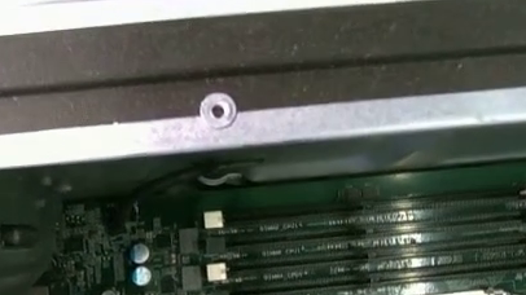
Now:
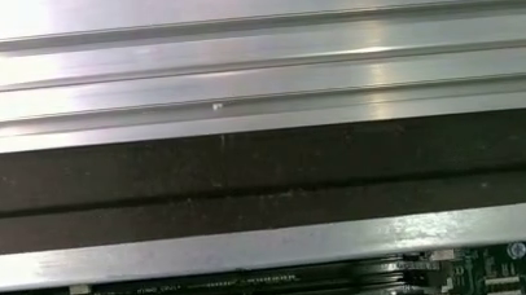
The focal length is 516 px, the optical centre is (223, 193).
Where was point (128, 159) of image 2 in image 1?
moved
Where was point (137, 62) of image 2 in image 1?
[242, 9]
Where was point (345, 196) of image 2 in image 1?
moved
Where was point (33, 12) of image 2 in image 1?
out of view
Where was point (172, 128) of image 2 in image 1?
hidden
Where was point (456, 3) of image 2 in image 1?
out of view
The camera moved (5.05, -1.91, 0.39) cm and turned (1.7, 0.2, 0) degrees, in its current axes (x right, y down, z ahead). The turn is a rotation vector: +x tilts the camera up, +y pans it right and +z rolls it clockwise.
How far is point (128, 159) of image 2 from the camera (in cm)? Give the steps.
Same point in image 1: it moved, so can't triangulate
Depth by eye ~ 6.8 cm
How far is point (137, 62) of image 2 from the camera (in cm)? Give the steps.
Same point in image 1: (242, 9)
Lens distortion: small
With the camera's turn undone = (242, 9) rotated by (-1.7, -0.2, 0) degrees = (240, 26)
Disparity in x = 240 - 137 = 103 px
Pixels from centre = 240 - 223 = 17 px
Depth = (focal length * move right - pixels from centre * move ahead) / disparity = (516 * 5.05 - 17 * 0.39) / 103 = (2605.8 - 6.63) / 103 = 2599.17 / 103 = 25.2 cm
